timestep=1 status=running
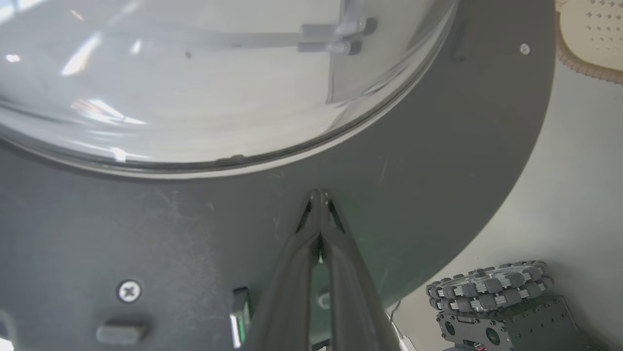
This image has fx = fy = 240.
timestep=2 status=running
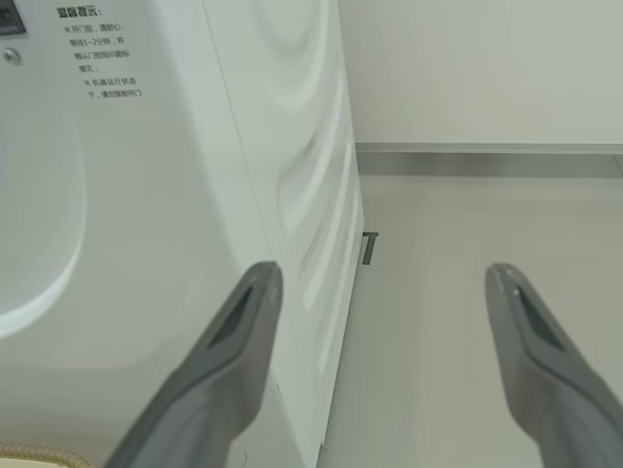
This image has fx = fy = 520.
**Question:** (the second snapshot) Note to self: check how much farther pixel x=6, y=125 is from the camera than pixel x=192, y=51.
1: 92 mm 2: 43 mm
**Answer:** 2

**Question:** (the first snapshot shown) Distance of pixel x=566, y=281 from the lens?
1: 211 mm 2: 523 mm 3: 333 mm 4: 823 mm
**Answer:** 3

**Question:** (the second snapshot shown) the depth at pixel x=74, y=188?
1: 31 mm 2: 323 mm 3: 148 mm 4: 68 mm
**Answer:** 2

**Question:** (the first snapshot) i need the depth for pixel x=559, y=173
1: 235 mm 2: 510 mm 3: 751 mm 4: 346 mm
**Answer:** 4

